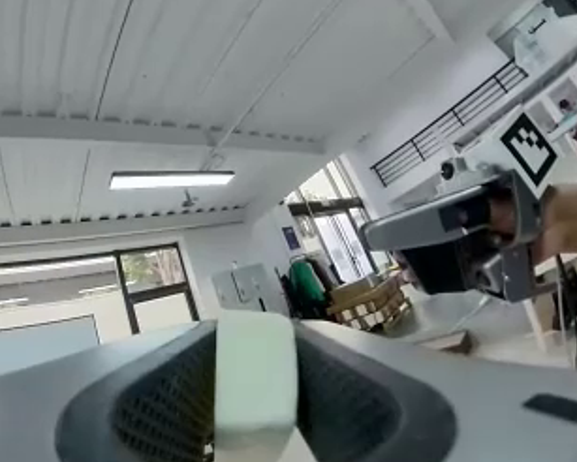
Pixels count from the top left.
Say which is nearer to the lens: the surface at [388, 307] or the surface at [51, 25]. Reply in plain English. For the surface at [388, 307] versus the surface at [51, 25], closer to the camera is the surface at [51, 25].
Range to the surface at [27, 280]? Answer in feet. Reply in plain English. Relative to the camera, the surface at [27, 280] sits at a depth of 8.7 feet.
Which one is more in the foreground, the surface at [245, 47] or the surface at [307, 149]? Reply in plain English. Between the surface at [245, 47] and the surface at [307, 149], the one closer to the camera is the surface at [245, 47].
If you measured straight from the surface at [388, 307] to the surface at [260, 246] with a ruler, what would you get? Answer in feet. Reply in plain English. The direct distance between the surface at [388, 307] and the surface at [260, 246] works out to 7.5 feet.
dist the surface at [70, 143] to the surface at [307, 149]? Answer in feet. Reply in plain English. Between the surface at [70, 143] and the surface at [307, 149], the distance is 8.5 feet.
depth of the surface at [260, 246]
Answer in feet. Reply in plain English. Looking through the camera, the surface at [260, 246] is about 16.4 feet away.
